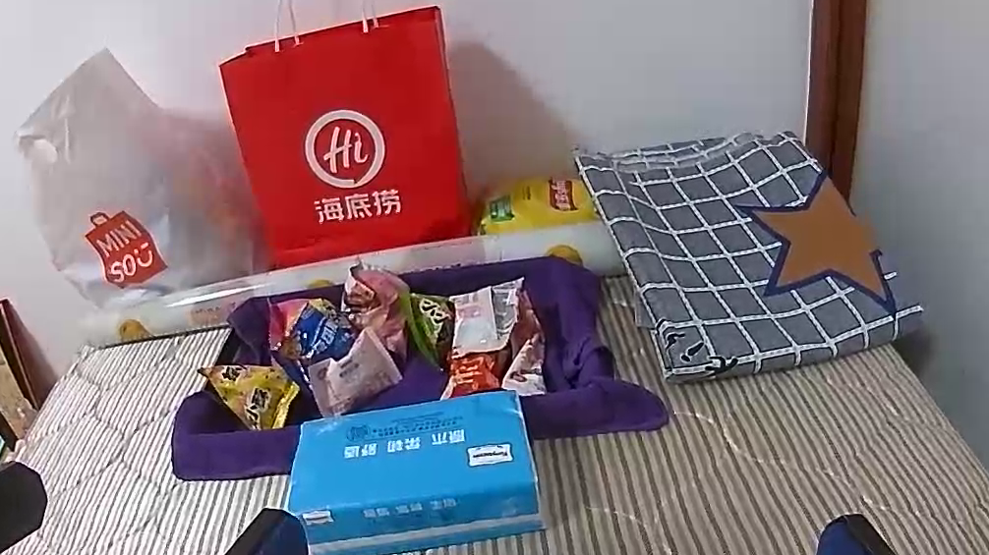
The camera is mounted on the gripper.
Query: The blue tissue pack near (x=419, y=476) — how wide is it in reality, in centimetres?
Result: 9.5
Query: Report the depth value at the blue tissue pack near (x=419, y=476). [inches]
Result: 13.7
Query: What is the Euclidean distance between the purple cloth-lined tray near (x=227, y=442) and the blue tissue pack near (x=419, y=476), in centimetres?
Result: 18.0
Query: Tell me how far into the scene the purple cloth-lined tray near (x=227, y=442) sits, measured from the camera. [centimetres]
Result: 40.8
